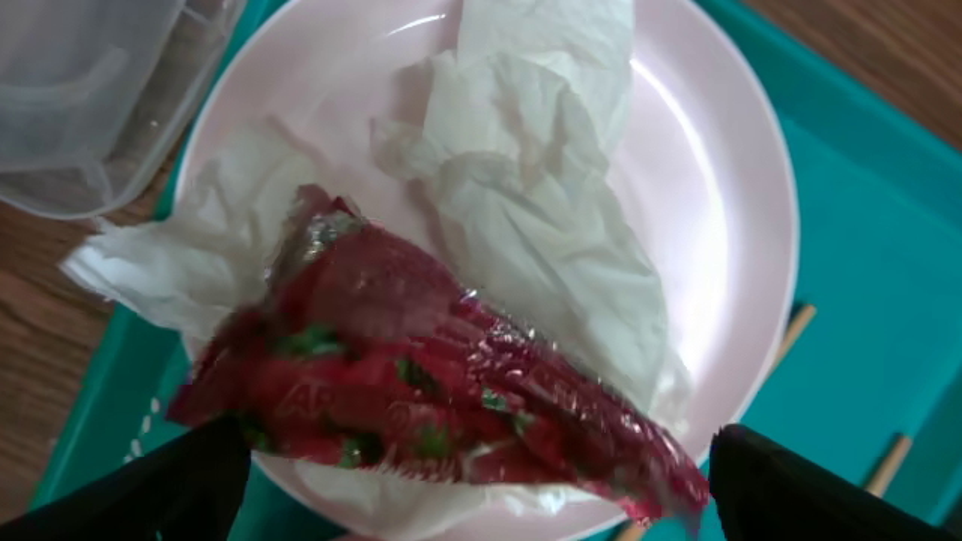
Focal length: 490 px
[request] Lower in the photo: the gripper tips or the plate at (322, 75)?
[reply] the gripper tips
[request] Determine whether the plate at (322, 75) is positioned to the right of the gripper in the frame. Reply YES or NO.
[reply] NO
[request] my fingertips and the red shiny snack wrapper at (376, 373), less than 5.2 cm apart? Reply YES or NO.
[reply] YES
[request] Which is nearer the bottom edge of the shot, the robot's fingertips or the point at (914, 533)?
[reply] the point at (914, 533)
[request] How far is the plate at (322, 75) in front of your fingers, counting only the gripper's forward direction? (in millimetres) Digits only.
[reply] 80
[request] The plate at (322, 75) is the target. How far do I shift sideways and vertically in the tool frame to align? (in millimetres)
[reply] left 46, up 61
